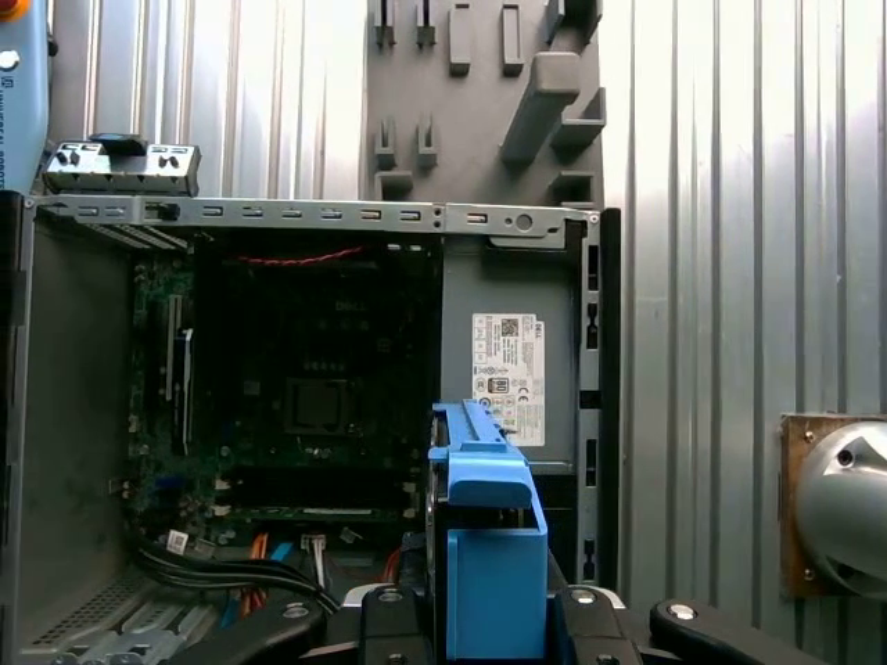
the grey box range from camera = 32.2 centimeters.
depth reading for the white printed sticker = 32.1 centimeters.
the white printed sticker seen at [507, 365] to the grey box seen at [513, 276] straight line = 5.2 centimeters.
estimated width of the white printed sticker = 4.1 centimeters.
the white printed sticker longest visible dimension = 6.6 centimeters.
